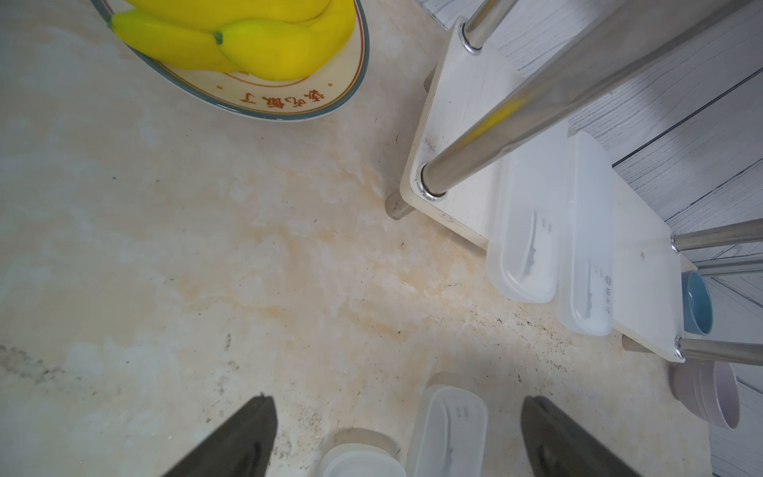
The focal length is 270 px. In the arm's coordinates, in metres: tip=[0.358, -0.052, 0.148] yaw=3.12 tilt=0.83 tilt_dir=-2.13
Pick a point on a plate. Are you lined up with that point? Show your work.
Plate: pixel (306, 98)
Where the gripper would land, going straight down: (307, 355)
Gap right in the image ≈ -0.017 m
Gap up in the image ≈ 0.199 m
Image right, in the arm's axes = (cos(yaw), sin(yaw)) = (cos(3.12), sin(3.12)) = (-1.000, 0.022)
Image up, in the arm's axes = (-sin(yaw), cos(yaw)) = (-0.022, -1.000)
Move = gap right × image right + gap up × image up = -0.017 × (-1.000, 0.022) + 0.199 × (-0.022, -1.000) = (0.013, -0.199) m
New position = tip + move = (0.358, -0.052) + (0.013, -0.199) = (0.371, -0.251) m
Distance to move = √(0.013² + (-0.199)²) = 0.199 m
Lined up (within 0.02 m)? 0.199 ≥ 0.02, so no
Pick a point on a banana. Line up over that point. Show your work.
Banana: pixel (205, 15)
Where the gripper would land, going straight down: (307, 355)
Gap right in the image ≈ -0.083 m
Gap up in the image ≈ 0.187 m
Image right, in the arm's axes = (cos(yaw), sin(yaw)) = (cos(3.12), sin(3.12)) = (-1.000, 0.022)
Image up, in the arm's axes = (-sin(yaw), cos(yaw)) = (-0.022, -1.000)
Move = gap right × image right + gap up × image up = -0.083 × (-1.000, 0.022) + 0.187 × (-0.022, -1.000) = (0.079, -0.189) m
New position = tip + move = (0.358, -0.052) + (0.079, -0.189) = (0.437, -0.241) m
Distance to move = √(0.079² + (-0.189)²) = 0.205 m
Already lined up (within 0.02 m)? 0.205 ≥ 0.02, so no
